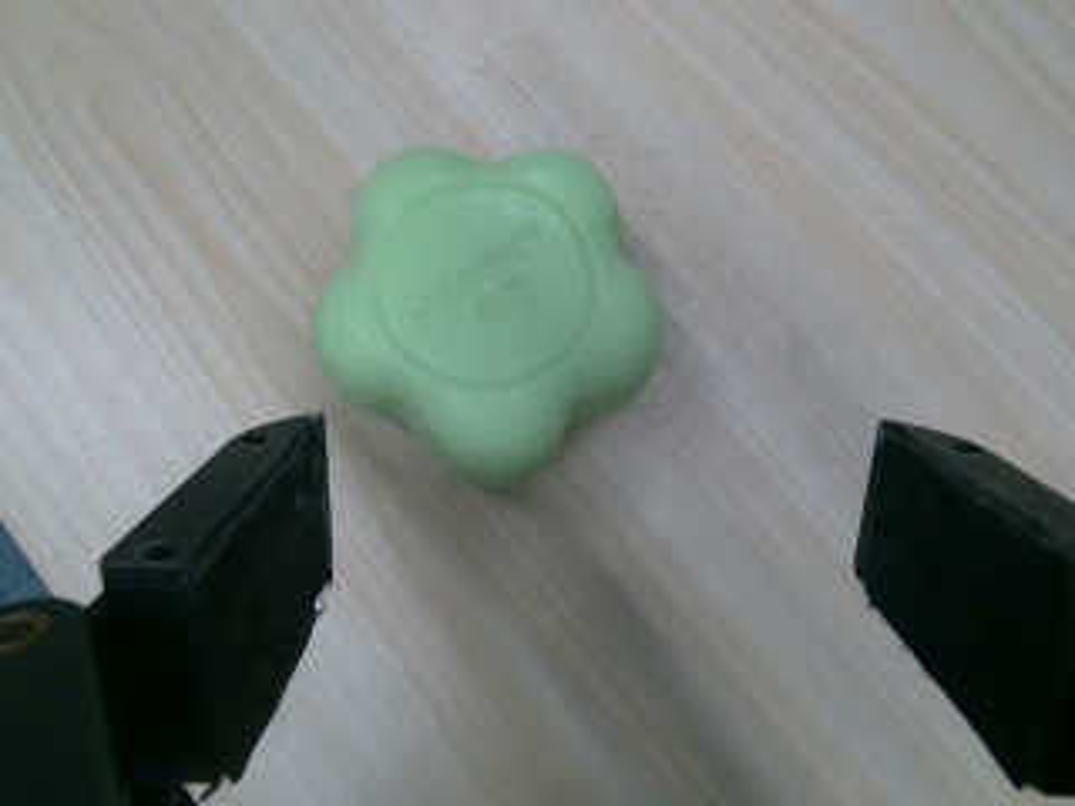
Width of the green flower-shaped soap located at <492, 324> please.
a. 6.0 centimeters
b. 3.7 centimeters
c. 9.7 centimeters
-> a.
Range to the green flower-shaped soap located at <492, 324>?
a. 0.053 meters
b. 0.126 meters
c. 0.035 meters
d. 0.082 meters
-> b.
